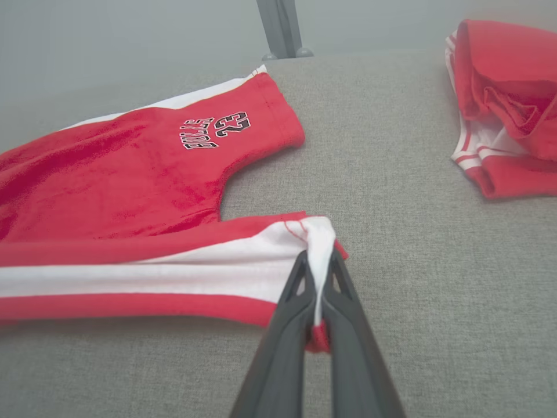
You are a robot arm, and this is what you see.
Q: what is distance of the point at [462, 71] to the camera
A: roughly 22.9 cm
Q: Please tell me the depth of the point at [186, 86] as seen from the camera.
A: roughly 35.7 cm
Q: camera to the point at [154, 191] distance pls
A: roughly 23.5 cm
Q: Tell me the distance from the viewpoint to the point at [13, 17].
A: roughly 70.0 cm
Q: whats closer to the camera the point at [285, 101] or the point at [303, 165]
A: the point at [303, 165]
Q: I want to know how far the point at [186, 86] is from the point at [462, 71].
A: roughly 29.0 cm
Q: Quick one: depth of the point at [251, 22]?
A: roughly 61.5 cm
